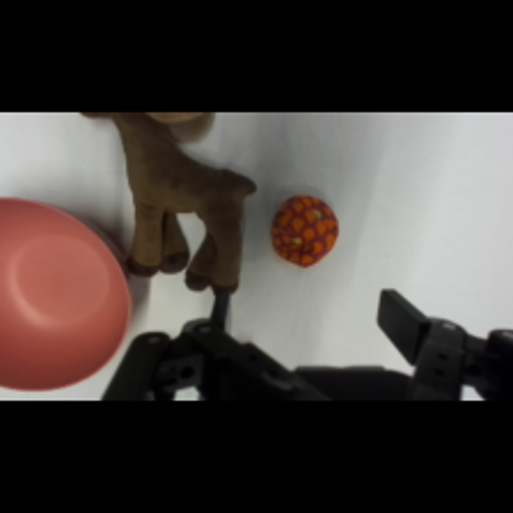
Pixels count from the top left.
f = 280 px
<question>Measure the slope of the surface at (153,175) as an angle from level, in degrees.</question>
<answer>7</answer>
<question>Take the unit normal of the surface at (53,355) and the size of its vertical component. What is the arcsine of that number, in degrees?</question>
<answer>32</answer>
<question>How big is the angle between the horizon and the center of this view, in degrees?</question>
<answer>76</answer>
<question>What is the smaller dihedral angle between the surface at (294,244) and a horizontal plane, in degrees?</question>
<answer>56</answer>
